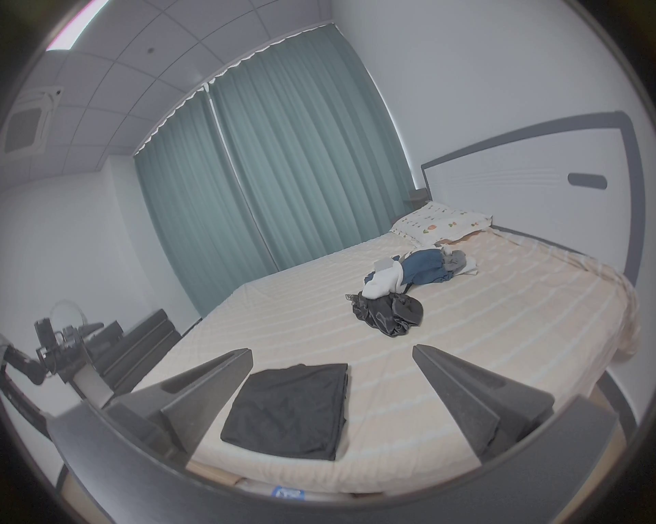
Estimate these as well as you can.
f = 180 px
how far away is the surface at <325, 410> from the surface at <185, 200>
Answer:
That's roughly 254.5 cm.
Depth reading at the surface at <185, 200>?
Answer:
Depth: 177.2 cm.
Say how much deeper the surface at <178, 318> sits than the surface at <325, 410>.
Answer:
Roughly 169.9 cm farther from the camera.
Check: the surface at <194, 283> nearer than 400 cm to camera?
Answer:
Yes
